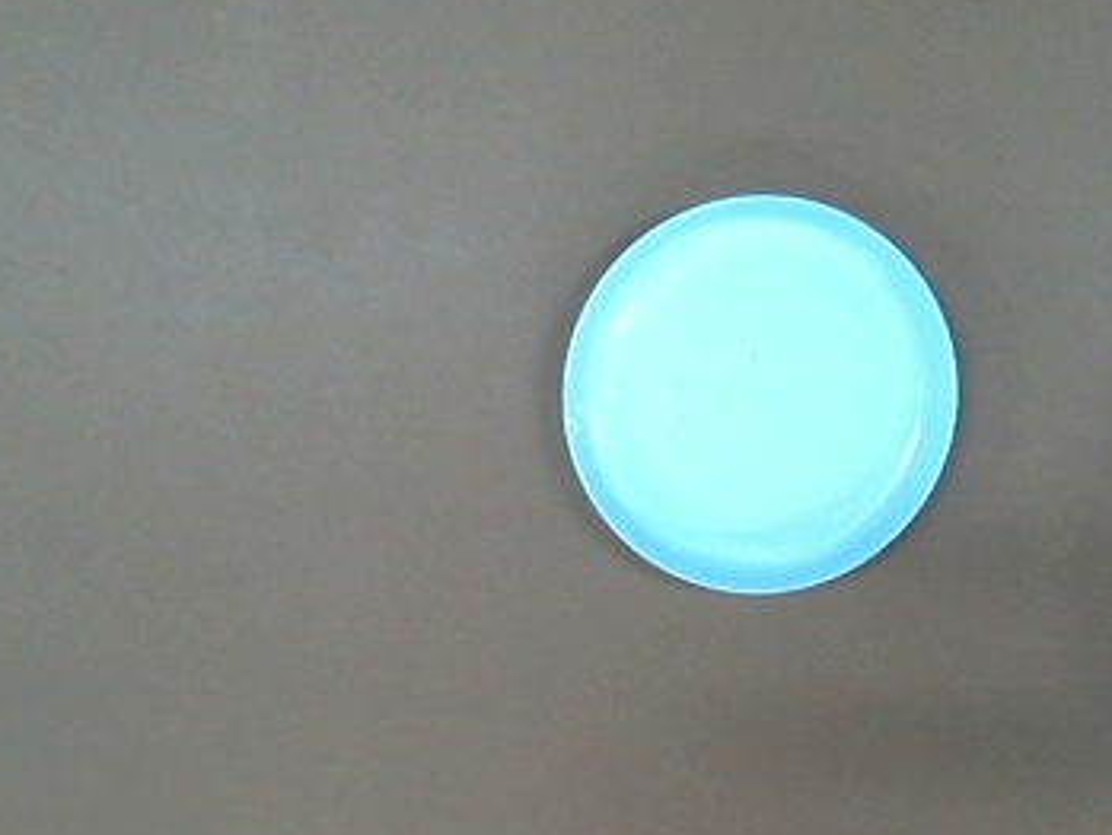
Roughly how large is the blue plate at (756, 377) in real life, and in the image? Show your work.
True span ≈ 18.6 cm
Opposite edges: (761, 196), (761, 591)
Span in the image = 591 − 196 = 395 px
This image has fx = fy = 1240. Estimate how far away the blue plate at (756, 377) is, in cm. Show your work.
Depth = focal length × true span / span in the image = 1240 × 18.6 / 395 = 58.4 cm
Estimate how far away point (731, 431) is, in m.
0.598
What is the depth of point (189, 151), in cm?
58.3
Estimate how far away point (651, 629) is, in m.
0.623
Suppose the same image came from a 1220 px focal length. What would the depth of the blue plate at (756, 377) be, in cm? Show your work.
Depth = focal length × true span / span in the image = 1220 × 18.6 / 395 = 57.4 cm
